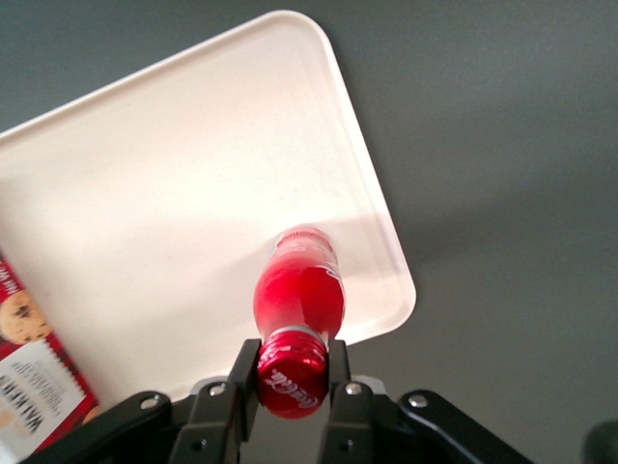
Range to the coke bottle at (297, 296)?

Roughly 16.9 cm from the viewpoint.

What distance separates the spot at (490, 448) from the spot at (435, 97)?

Roughly 24.9 cm in a straight line.

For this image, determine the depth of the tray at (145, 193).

It's roughly 29.7 cm from the lens.

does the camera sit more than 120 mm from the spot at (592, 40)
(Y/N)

Y

